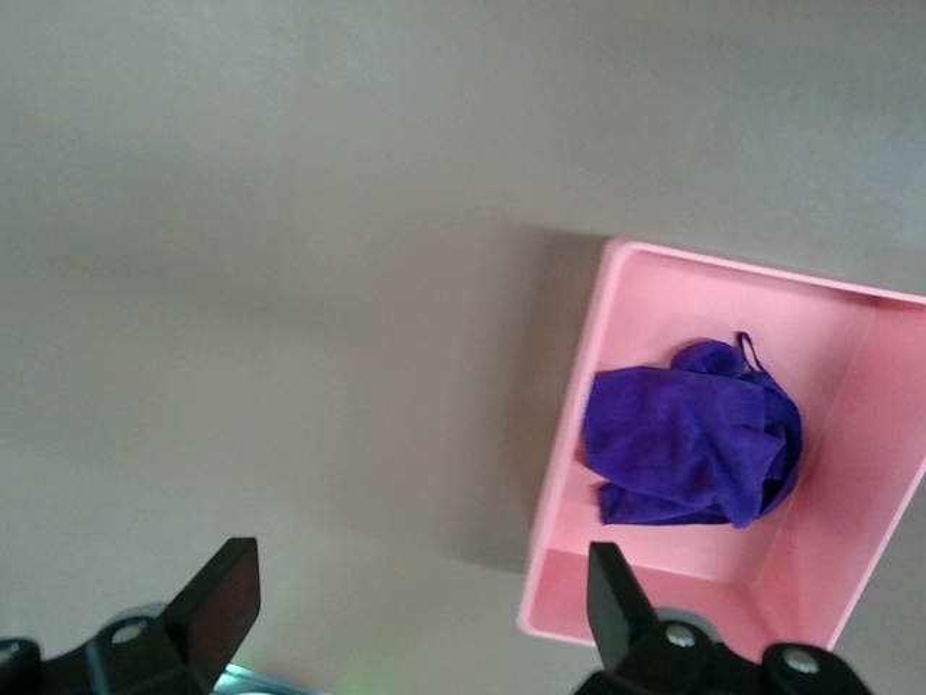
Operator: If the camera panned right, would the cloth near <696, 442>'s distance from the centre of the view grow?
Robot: no
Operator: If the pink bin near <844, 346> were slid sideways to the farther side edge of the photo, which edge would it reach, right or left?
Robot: left
